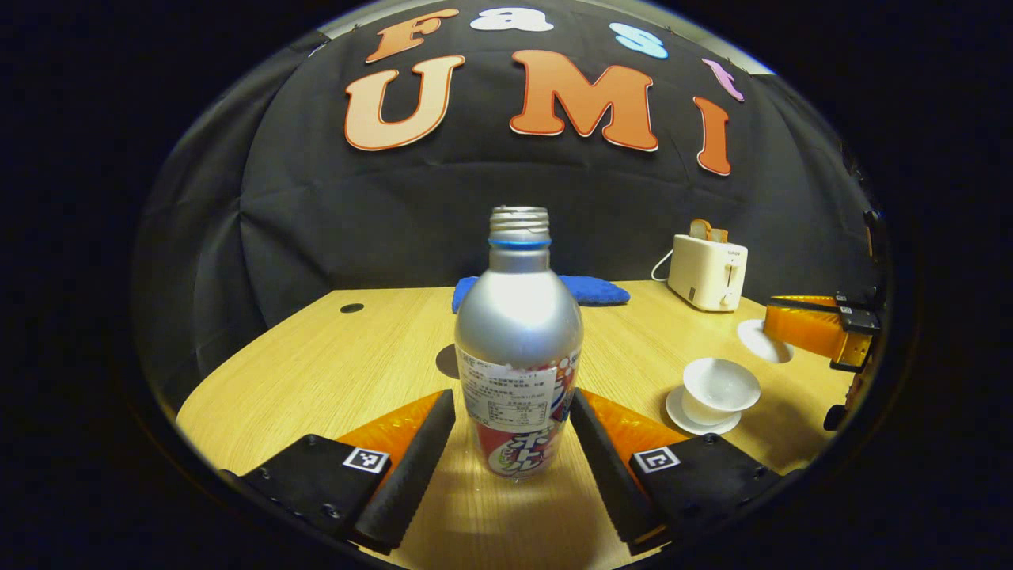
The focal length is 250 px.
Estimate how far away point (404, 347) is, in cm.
31.4
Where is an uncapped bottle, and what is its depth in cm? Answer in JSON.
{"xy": [518, 332], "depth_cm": 9.2}
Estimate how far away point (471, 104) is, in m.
0.375
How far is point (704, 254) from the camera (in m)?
0.382
